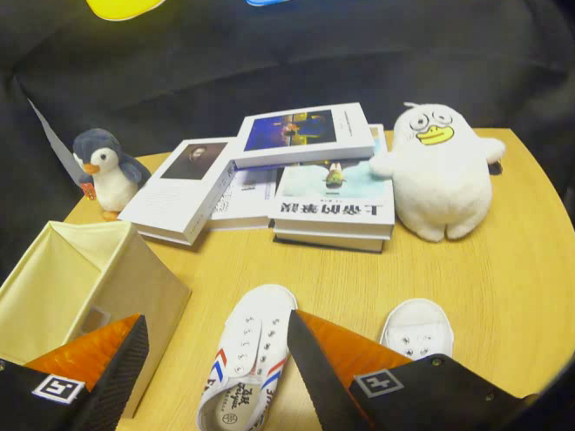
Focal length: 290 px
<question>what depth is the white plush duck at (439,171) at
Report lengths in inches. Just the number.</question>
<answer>12.7</answer>
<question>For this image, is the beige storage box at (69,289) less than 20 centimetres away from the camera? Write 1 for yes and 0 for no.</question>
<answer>0</answer>
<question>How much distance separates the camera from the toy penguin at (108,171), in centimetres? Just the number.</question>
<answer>48.1</answer>
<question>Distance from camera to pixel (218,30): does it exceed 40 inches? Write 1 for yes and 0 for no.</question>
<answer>0</answer>
